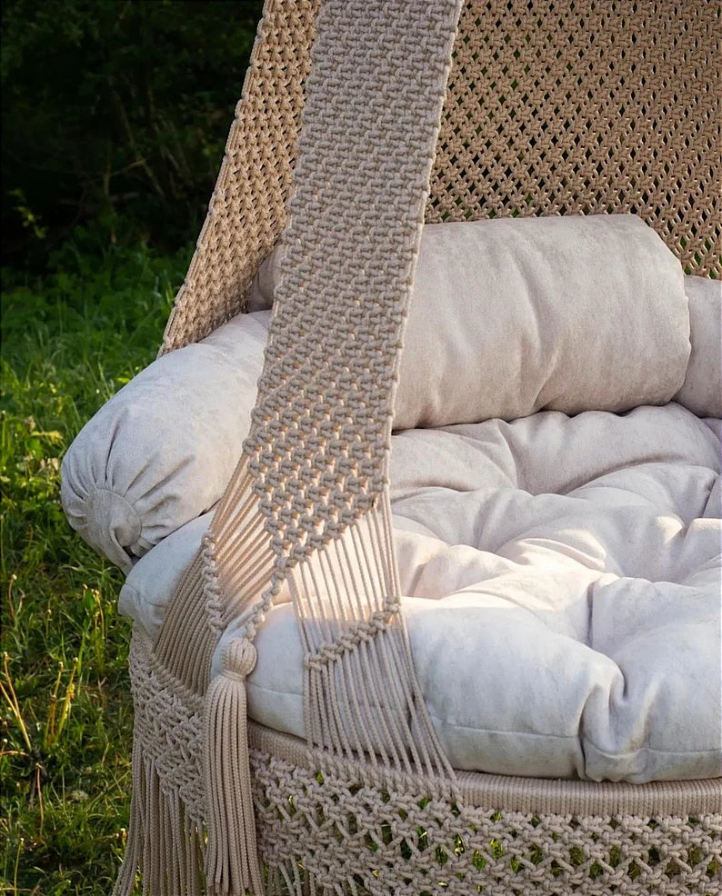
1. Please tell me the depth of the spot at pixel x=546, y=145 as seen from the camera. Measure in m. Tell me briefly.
Its depth is about 2.67 meters.
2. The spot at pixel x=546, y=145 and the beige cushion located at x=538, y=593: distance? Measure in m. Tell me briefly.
Close to 0.97 meters.
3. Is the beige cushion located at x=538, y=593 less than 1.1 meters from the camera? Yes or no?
No.
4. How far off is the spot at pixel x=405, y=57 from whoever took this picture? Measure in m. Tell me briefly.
Approximately 1.80 meters.
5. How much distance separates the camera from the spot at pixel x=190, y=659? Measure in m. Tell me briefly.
Maybe 1.90 meters.
